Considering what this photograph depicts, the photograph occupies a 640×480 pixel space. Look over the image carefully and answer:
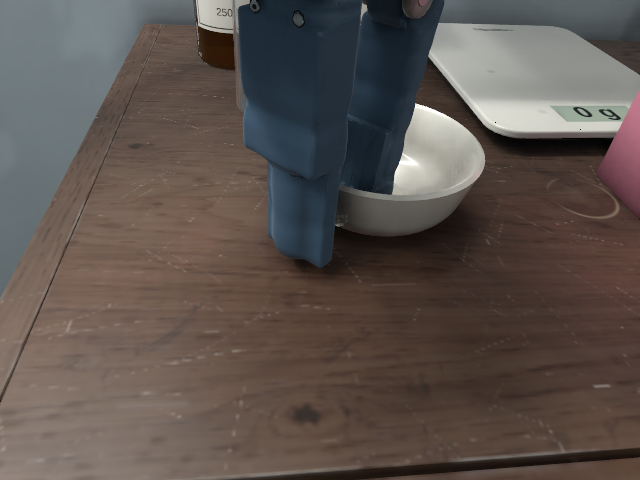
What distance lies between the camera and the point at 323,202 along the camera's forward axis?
0.632 feet

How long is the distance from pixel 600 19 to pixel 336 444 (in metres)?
0.56

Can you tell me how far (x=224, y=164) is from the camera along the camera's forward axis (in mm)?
292

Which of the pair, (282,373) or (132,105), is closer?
(282,373)

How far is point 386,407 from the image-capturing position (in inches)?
6.96

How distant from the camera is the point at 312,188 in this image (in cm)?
19.0

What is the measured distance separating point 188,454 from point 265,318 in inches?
2.44

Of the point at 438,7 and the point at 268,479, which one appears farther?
the point at 438,7

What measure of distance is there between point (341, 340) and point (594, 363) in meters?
0.10

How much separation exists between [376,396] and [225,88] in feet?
0.91

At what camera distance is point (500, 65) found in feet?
1.31

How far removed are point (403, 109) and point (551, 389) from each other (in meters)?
0.13

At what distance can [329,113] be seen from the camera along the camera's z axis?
164 mm

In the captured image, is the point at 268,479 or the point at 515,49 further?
the point at 515,49

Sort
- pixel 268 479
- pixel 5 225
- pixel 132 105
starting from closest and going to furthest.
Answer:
pixel 268 479, pixel 132 105, pixel 5 225

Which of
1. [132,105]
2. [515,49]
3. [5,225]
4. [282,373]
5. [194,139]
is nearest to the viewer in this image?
[282,373]

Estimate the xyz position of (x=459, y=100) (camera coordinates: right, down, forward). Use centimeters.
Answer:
(11.1, -11.1, 38.5)

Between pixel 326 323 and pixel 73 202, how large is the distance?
0.15 metres

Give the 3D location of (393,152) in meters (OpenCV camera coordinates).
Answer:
(0.034, -0.040, 0.223)

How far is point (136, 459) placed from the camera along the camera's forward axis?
0.515 ft

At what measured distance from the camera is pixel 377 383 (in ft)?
0.60

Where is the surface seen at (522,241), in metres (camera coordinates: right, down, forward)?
(0.106, 0.001, 0.255)

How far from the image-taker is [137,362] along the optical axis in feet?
0.60
